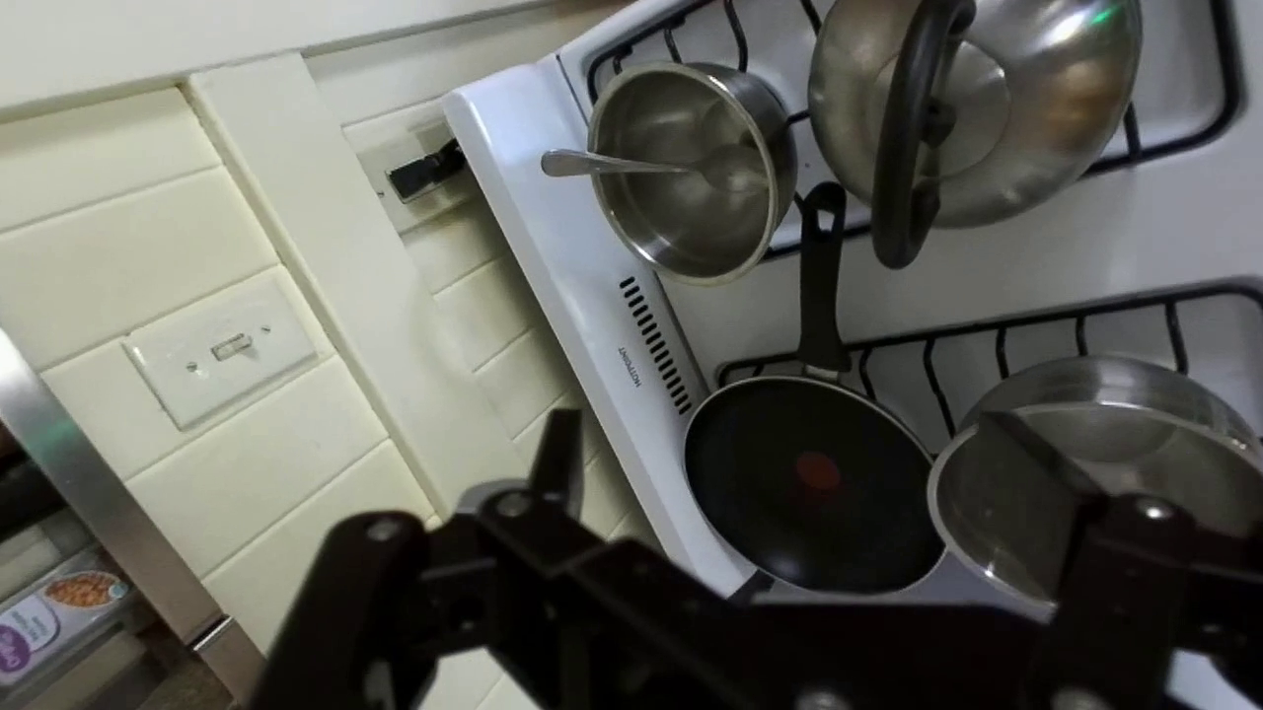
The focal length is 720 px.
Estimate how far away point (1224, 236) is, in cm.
49.5
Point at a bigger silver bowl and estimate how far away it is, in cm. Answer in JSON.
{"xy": [1169, 454], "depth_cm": 52.3}
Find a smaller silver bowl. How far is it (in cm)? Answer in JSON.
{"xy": [680, 224], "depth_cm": 61.3}
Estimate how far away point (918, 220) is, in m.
0.387
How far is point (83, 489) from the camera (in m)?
0.426
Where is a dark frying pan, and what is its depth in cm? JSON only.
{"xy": [814, 483], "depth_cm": 72.3}
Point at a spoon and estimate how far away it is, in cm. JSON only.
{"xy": [631, 166], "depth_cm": 57.9}
